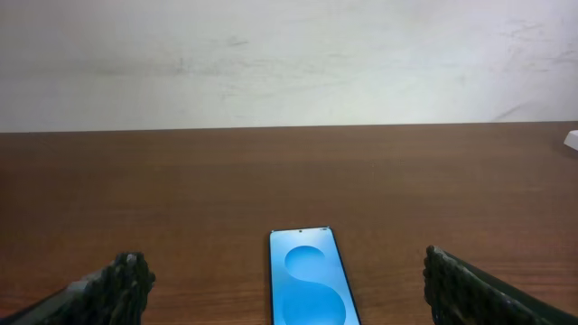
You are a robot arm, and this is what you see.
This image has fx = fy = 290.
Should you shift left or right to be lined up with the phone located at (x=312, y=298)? right
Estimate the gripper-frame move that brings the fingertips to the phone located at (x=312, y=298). Right: 2.1 cm / down: 15.8 cm / forward: 11.6 cm
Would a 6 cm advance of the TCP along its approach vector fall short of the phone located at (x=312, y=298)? Yes
